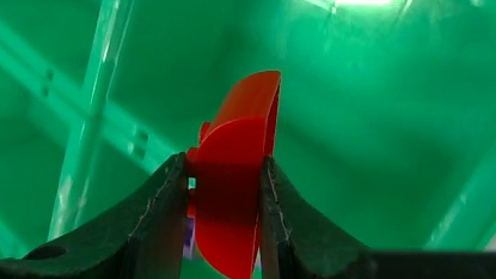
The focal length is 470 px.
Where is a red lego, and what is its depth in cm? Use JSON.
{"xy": [233, 165], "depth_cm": 13.5}
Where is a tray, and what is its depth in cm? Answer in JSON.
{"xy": [422, 113], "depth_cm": 22.2}
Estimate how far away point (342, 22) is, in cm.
23.4
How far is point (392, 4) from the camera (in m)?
0.220
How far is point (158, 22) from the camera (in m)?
0.220
